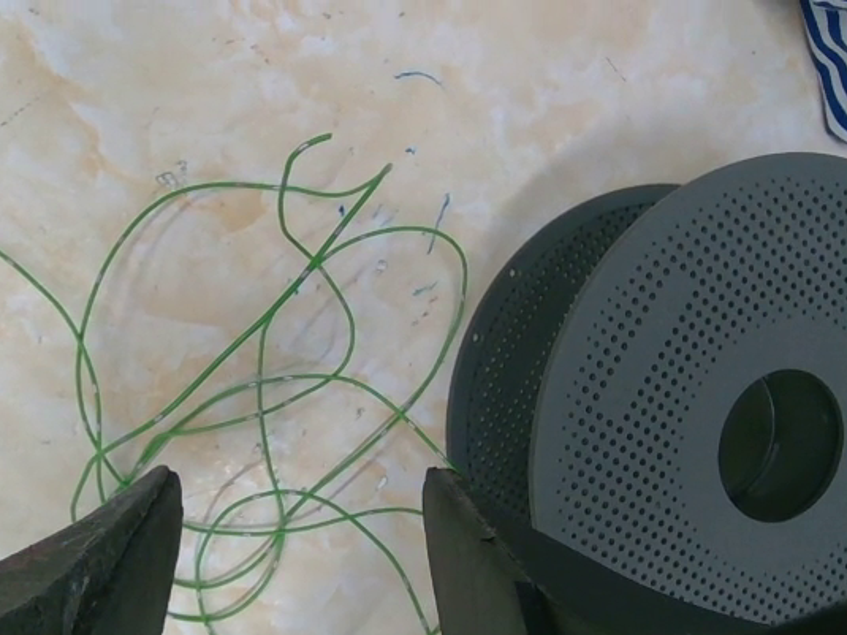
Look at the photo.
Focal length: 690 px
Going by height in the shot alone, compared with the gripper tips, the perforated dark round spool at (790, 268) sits higher.
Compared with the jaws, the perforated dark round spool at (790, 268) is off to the right.
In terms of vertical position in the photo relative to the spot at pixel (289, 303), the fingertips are further down.
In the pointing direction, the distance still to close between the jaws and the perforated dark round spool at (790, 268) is 98 mm.
